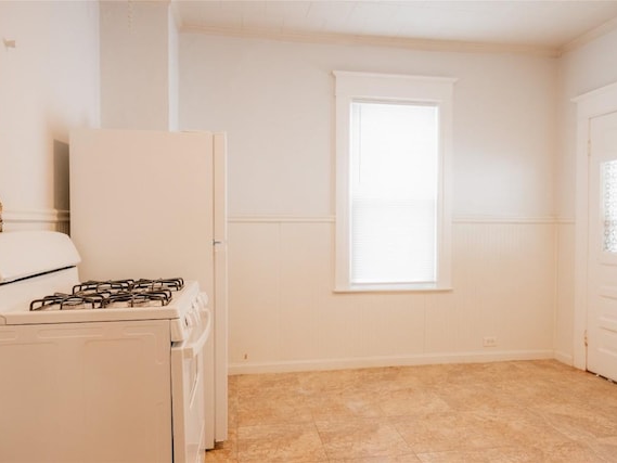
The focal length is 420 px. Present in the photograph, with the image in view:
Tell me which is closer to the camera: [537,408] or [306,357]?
[537,408]

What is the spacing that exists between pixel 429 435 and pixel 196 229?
1.75m

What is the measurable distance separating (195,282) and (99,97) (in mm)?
1575

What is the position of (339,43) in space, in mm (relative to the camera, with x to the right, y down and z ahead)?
(258, -1541, 3441)

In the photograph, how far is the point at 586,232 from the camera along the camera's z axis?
11.2 ft

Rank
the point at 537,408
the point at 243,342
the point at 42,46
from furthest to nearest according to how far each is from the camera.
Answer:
the point at 243,342
the point at 537,408
the point at 42,46

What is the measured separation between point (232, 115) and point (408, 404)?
2491 millimetres

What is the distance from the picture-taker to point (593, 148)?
3.34m

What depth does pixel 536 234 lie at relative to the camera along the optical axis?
12.3 feet

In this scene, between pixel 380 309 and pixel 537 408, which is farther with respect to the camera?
pixel 380 309

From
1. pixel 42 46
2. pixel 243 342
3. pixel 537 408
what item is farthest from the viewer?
pixel 243 342

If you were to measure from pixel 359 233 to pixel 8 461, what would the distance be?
267 centimetres

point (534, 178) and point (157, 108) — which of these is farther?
point (534, 178)

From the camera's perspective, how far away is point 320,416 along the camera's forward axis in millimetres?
2611

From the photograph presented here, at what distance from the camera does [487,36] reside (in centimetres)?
343

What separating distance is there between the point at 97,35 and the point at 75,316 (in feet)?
7.01

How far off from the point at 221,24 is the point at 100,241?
200 centimetres

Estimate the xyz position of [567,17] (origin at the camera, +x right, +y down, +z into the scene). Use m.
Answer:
(1.95, -1.60, 3.14)

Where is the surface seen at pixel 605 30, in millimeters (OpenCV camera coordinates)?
(2304, -1556, 3239)

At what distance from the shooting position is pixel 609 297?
325 cm

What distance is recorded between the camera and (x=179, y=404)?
1.46m

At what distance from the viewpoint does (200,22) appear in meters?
3.19

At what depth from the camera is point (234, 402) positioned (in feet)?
9.25
